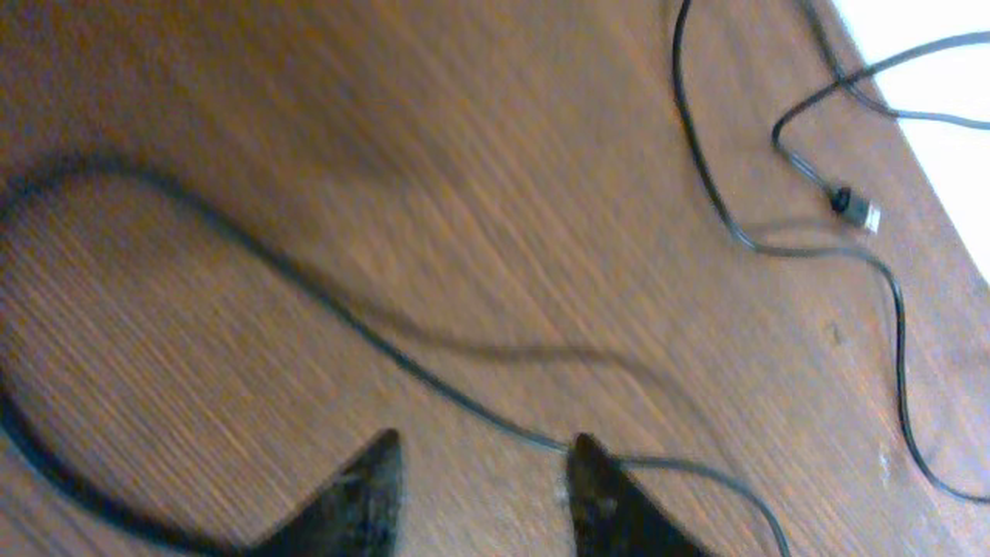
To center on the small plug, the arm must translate right.
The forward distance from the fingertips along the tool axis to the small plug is 17.3 cm.
